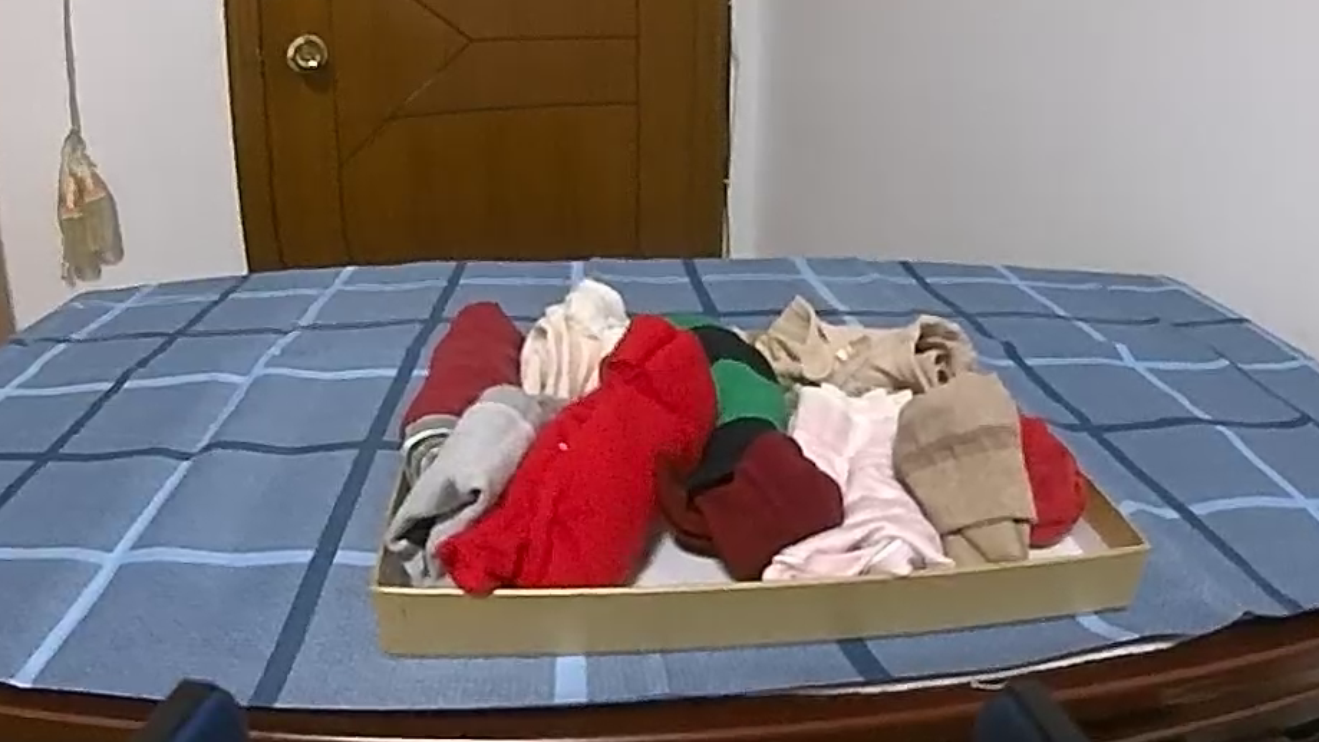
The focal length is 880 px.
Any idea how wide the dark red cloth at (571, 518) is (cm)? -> around 5.7 centimeters
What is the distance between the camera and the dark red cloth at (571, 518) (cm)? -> around 31.9 centimeters
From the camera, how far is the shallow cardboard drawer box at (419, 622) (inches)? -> around 11.8 inches
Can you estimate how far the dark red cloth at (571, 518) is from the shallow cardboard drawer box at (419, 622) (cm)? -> around 6.6 centimeters
